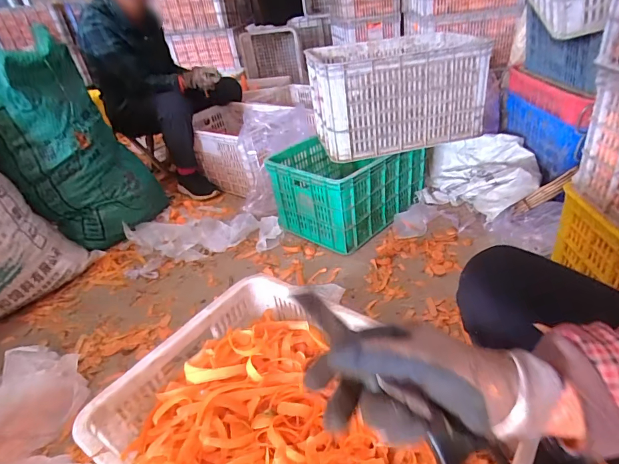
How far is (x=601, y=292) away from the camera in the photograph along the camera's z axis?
41.8cm

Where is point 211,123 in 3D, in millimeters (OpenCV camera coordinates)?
(-482, -545, 1969)

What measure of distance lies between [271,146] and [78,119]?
612 mm

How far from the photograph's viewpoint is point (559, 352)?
0.271m

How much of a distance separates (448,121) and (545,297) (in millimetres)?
817

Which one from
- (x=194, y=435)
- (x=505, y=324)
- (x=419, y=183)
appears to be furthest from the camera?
(x=419, y=183)

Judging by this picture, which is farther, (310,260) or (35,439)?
(310,260)

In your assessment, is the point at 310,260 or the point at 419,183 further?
the point at 419,183

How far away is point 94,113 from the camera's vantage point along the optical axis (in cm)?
133.5

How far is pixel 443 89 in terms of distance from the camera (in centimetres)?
107.6

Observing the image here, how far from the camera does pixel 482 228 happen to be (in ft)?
3.825

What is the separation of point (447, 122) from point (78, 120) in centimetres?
115.7

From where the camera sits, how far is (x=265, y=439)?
0.560 metres

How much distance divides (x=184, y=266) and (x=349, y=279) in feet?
1.809

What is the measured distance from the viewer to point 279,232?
4.366 ft

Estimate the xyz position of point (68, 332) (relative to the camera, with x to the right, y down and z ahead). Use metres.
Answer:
(-0.641, 0.270, 1.090)

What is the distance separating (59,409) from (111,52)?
1.340 meters

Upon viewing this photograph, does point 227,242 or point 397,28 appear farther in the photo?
point 397,28

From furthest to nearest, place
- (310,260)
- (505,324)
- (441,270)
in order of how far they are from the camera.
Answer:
1. (310,260)
2. (441,270)
3. (505,324)

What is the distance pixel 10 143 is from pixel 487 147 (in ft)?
5.019

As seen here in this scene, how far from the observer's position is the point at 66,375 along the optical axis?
0.931 metres

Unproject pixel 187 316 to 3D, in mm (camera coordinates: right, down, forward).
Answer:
(-333, 234, 1098)

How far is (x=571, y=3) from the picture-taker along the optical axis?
85.5 cm
